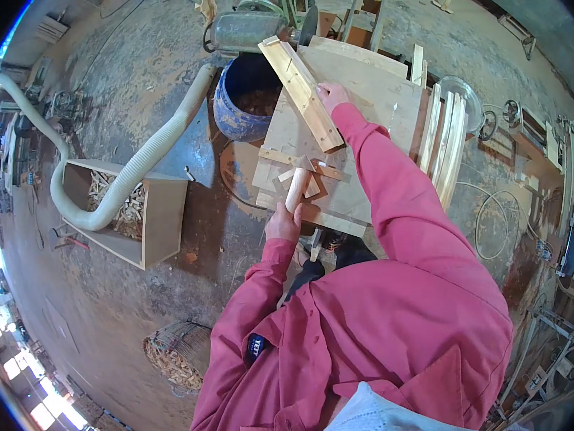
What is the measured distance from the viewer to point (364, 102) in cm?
56.2

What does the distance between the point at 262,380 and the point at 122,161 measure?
2129mm

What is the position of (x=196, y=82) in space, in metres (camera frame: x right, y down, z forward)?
(-0.646, -0.930, 1.260)

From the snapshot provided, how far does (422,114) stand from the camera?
0.542 meters

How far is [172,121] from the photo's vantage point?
1.136m

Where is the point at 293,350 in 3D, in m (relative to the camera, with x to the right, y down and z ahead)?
(0.008, 0.192, 0.272)

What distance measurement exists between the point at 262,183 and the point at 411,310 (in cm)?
51.6

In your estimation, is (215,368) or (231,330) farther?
(231,330)

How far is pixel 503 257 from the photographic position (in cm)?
127.6

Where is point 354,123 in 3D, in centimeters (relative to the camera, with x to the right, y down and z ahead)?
(15.2, -20.9, 45.7)

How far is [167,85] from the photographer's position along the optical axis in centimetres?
146.7

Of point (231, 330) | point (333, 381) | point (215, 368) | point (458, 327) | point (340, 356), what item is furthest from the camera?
point (231, 330)

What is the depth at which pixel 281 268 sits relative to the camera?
52.7 centimetres

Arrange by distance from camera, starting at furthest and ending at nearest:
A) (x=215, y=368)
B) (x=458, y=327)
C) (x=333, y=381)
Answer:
(x=215, y=368), (x=333, y=381), (x=458, y=327)

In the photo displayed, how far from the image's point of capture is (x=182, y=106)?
1.189 meters

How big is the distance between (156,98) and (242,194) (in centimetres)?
122.9

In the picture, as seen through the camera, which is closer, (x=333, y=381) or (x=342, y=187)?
(x=333, y=381)

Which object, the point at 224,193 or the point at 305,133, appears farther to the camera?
the point at 224,193

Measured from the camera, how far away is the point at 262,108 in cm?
118.5

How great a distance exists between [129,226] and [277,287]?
1516 millimetres

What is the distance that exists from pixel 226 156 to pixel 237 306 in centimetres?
126.7

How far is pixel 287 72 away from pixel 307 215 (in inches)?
17.30

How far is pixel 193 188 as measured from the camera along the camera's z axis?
5.069 feet
